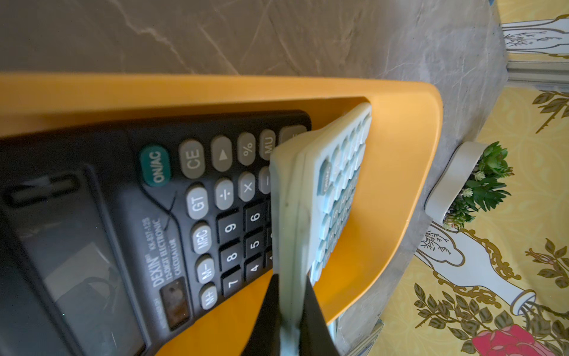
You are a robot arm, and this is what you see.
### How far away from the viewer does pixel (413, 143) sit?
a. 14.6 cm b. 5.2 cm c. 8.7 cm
a.

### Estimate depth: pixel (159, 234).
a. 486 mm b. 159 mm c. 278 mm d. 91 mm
d.

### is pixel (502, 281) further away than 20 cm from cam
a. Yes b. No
a.

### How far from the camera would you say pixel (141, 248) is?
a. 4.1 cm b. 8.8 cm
b.

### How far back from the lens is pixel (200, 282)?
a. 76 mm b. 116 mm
b.

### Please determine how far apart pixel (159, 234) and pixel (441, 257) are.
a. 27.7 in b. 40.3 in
a.

